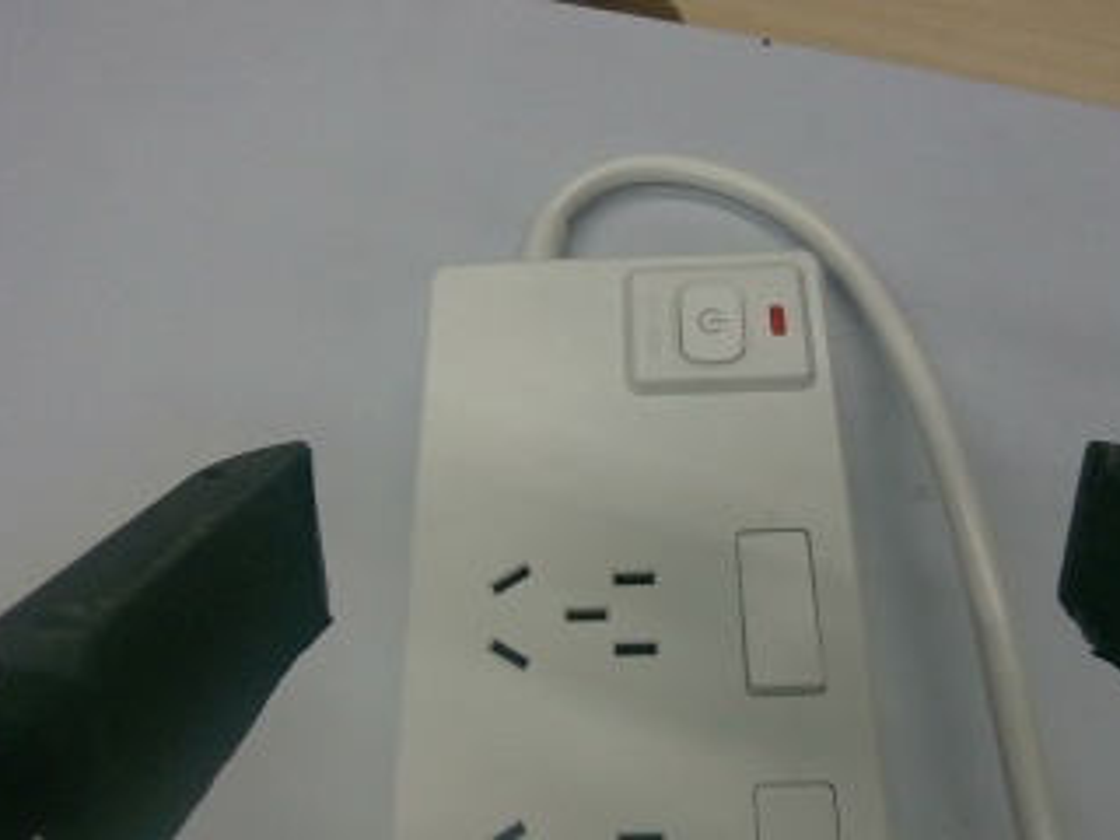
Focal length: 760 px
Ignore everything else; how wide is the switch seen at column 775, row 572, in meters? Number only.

0.013

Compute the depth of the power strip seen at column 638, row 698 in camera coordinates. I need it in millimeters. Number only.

134

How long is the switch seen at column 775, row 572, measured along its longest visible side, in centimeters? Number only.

2.8

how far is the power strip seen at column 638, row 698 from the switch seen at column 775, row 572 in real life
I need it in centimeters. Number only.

3.3

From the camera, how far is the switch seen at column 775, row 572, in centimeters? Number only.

14.0

